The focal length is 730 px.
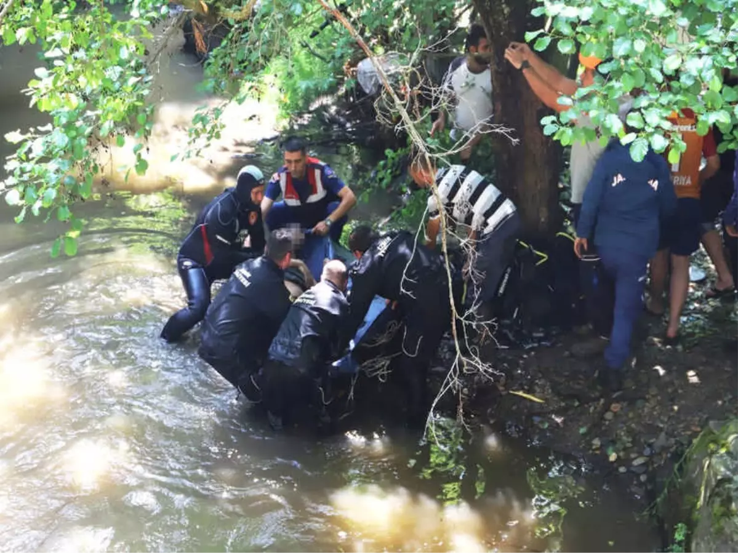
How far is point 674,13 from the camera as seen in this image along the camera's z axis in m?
2.74

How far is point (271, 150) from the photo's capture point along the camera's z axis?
34.2 feet

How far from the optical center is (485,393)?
212 inches

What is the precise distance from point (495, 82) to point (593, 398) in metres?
2.46

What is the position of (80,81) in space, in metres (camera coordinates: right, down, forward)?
(-1.38, -0.94, 3.51)

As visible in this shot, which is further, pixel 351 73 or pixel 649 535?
pixel 351 73

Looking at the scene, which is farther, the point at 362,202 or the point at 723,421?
the point at 362,202

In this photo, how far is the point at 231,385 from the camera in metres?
5.89

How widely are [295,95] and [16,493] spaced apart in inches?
263

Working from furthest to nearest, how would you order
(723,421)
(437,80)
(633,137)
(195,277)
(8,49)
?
(8,49)
(437,80)
(195,277)
(723,421)
(633,137)

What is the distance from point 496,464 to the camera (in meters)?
4.87

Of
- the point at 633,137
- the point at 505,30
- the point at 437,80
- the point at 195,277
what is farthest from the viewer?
the point at 437,80

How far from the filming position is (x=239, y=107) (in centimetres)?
1195

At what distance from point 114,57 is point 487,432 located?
338 cm

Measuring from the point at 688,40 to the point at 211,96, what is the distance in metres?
11.0

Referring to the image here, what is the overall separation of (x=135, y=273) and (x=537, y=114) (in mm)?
4319

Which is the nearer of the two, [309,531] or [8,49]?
[309,531]

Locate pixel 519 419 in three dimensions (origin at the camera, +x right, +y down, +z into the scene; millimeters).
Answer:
(1063, 1015, 5179)

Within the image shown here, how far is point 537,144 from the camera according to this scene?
5.71m

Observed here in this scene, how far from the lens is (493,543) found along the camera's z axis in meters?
4.26

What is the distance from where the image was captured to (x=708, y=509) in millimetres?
3605

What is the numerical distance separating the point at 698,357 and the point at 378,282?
7.55 feet

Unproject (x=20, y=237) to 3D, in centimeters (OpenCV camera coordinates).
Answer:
(-397, -44, 835)
